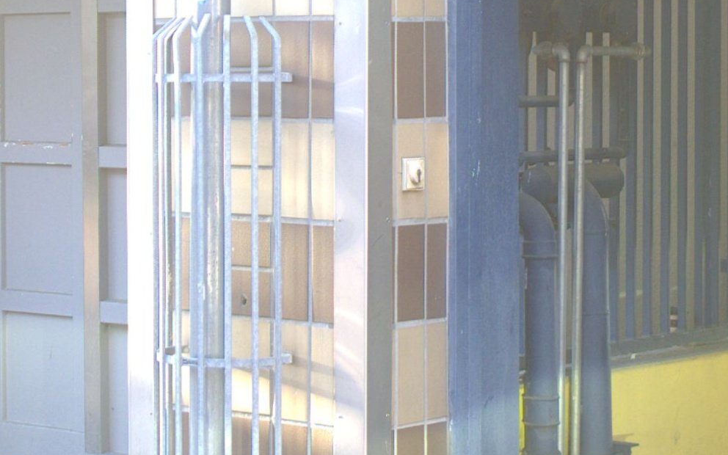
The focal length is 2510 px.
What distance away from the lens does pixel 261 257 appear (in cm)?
632

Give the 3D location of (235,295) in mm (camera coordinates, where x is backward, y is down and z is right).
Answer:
(-6197, 167, -318)

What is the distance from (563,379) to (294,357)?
1.10 m

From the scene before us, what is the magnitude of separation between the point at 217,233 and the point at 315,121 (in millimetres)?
366

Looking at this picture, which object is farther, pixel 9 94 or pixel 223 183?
pixel 9 94

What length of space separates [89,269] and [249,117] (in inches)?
103

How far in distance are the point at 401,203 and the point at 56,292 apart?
305 centimetres

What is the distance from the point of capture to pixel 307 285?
6.27 meters

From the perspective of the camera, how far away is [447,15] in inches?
248

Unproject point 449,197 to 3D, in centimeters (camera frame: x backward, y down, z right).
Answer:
(-639, -8, 22)

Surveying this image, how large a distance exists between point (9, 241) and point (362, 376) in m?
3.16

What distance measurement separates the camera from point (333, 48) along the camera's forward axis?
6.19m

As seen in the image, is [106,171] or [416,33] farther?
[106,171]

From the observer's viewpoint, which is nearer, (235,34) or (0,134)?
(235,34)

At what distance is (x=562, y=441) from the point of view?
7.11 m

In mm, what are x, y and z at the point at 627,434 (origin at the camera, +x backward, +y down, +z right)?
(-7646, 620, 793)

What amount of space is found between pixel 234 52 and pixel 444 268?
2.46ft

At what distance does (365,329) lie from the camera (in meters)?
6.16

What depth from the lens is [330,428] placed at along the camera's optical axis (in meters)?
6.29

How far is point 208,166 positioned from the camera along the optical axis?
644 cm

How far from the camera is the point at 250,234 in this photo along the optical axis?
6.41 meters
